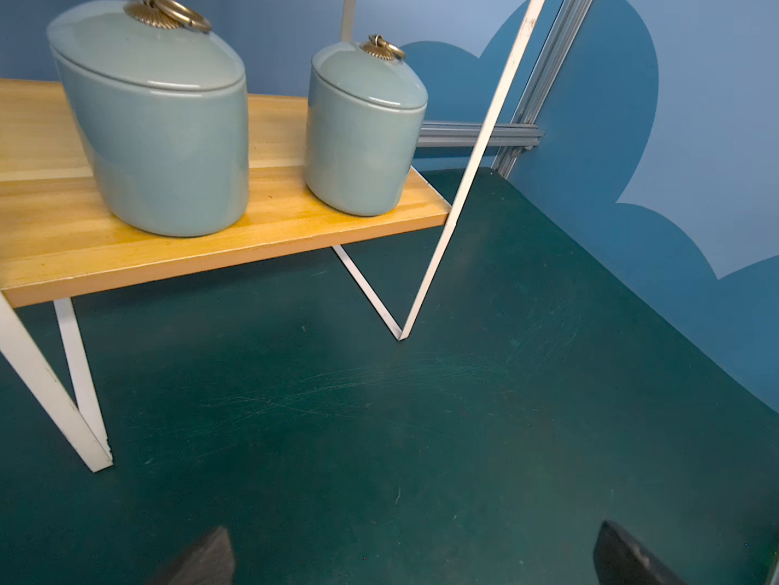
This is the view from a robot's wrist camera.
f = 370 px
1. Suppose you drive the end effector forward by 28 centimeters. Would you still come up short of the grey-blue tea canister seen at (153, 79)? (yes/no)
No.
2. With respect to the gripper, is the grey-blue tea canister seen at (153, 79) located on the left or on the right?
Left.
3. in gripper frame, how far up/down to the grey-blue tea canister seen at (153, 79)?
Up 10.3 centimeters.
